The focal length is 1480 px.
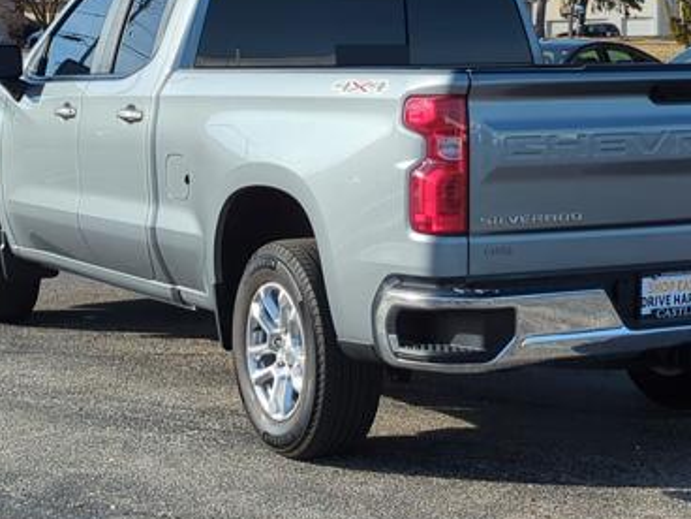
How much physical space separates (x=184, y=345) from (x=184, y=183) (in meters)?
2.03

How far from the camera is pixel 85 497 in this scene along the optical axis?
5.36 meters

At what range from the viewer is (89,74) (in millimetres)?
7141

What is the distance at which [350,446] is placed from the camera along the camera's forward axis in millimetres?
5708

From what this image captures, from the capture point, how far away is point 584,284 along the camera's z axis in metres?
5.02

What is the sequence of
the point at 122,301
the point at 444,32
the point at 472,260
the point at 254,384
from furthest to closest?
the point at 122,301 → the point at 444,32 → the point at 254,384 → the point at 472,260

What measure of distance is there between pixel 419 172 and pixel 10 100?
3.70m

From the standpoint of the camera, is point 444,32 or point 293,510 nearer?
point 293,510

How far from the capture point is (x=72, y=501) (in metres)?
5.32

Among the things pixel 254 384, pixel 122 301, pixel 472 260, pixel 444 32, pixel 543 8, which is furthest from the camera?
pixel 543 8

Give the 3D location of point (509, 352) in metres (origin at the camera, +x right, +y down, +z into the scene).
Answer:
(0.54, 0.31, 4.91)

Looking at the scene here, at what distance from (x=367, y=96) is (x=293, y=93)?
1.72 feet

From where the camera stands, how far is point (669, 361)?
5.52m

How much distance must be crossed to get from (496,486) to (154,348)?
297 cm

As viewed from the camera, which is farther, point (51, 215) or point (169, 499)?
point (51, 215)

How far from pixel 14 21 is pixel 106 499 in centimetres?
4969

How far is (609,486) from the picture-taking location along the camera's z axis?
5.45 m

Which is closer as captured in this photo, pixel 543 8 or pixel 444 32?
pixel 444 32

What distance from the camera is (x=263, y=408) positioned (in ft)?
19.2

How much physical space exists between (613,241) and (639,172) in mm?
260

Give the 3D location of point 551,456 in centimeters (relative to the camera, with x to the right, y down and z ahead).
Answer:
(81, 77, 584)

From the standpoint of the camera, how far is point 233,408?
21.7 feet

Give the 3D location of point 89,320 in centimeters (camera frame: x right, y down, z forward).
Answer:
(-149, 35, 874)
